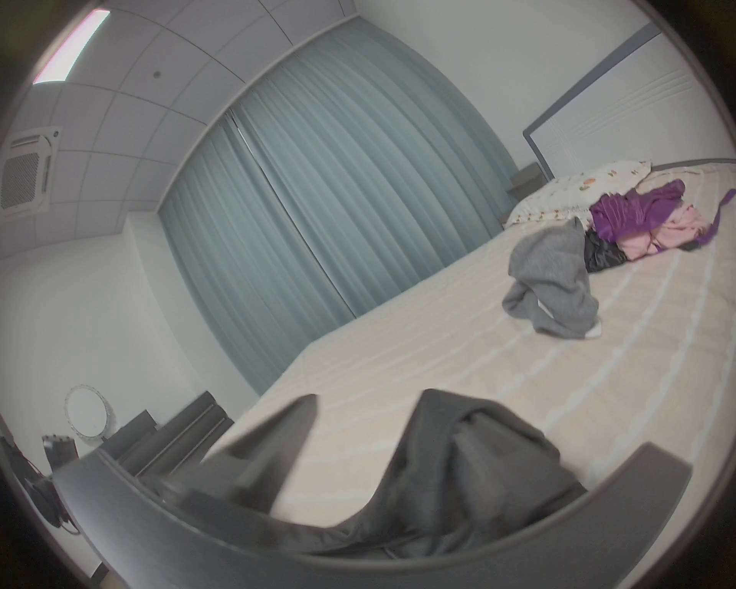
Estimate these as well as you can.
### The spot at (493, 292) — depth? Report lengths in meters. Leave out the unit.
0.48

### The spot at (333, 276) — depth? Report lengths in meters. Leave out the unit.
1.53

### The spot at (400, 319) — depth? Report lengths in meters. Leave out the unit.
0.75

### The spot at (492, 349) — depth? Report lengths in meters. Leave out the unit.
0.30

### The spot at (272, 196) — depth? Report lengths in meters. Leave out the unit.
1.46

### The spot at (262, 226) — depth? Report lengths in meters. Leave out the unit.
1.53

